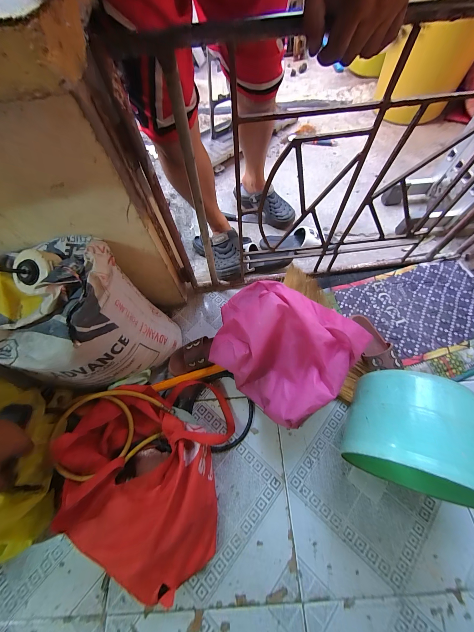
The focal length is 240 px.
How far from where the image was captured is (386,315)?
71.7 centimetres

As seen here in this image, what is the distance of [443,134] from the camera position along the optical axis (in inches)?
47.05

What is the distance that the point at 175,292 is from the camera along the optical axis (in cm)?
72.1

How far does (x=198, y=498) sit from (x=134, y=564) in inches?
5.48

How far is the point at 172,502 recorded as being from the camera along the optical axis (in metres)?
0.463

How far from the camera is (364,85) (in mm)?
1444

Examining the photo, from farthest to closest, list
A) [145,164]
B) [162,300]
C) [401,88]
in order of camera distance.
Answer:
[401,88]
[162,300]
[145,164]

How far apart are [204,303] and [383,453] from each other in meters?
0.595

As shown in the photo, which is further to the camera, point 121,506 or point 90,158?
point 121,506

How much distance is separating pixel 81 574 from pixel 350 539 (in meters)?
0.590

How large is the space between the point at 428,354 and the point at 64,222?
938 millimetres

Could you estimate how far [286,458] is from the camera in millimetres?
602

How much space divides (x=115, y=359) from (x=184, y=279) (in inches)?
12.63

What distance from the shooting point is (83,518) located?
45.0cm

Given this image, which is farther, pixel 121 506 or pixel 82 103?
pixel 121 506

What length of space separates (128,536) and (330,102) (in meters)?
2.138

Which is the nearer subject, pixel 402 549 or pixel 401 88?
pixel 402 549

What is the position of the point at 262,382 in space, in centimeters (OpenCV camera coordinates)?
(6.6, 17.3, 61.4)

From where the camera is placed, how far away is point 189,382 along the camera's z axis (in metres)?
0.647

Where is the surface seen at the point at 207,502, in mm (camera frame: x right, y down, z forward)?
(-64, 398, 504)

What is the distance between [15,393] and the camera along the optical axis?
0.476 meters

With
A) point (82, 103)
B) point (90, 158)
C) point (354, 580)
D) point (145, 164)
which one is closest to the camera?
point (82, 103)

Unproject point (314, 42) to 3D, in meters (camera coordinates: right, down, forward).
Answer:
(0.099, -0.348, 0.300)
